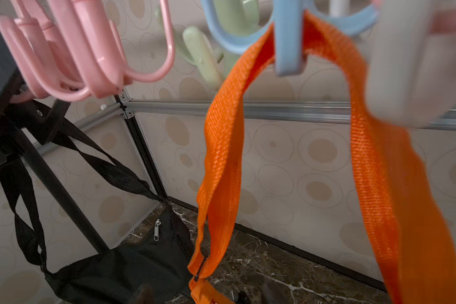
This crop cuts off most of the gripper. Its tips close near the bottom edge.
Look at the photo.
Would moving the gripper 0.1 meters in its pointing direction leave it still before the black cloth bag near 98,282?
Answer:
Yes.
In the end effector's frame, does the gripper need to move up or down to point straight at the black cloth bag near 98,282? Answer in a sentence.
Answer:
In the end effector's frame, the vertical direction toward the black cloth bag near 98,282 is down.
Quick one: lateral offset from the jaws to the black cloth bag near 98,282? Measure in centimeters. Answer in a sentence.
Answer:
Laterally, the black cloth bag near 98,282 lies away from the gripper tips by 20.2 centimeters left.
